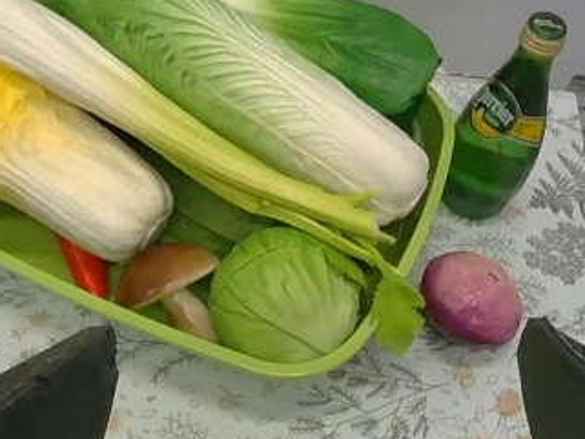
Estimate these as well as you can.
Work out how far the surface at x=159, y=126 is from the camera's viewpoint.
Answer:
46.1cm
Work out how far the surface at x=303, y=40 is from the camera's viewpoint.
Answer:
50.2cm
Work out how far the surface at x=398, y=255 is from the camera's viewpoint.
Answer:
48.1cm
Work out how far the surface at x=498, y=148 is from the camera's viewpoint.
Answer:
50.6cm
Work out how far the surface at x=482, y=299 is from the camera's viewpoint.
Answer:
48.5cm
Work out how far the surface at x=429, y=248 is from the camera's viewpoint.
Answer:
56.8cm
